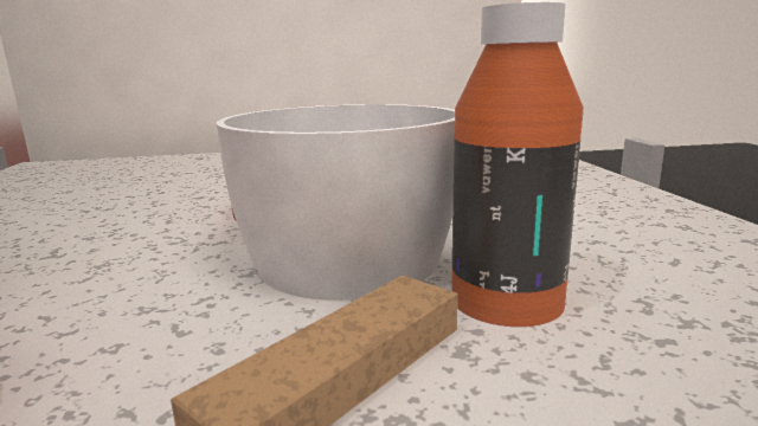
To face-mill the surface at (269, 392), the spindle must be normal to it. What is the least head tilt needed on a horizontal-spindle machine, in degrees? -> 90
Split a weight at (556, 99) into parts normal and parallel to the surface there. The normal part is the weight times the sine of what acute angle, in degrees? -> 25
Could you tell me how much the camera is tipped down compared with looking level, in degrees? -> 17
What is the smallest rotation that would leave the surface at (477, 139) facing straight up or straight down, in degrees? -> 89
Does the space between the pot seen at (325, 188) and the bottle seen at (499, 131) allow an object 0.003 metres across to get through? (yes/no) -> Yes.
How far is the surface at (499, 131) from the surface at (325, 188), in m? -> 0.070
